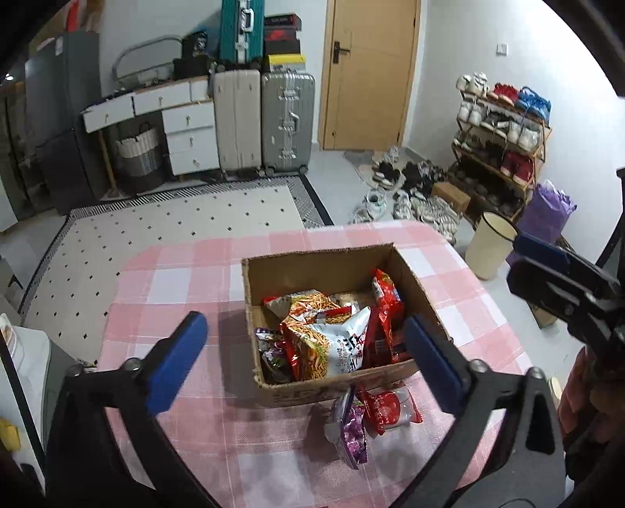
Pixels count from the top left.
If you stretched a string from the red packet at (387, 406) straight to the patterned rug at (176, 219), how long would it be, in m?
roughly 1.71 m
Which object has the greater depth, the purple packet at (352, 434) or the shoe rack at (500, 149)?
the shoe rack
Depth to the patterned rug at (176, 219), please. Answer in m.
roughly 1.56 m
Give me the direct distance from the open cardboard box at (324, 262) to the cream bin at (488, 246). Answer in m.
roughly 1.29 m
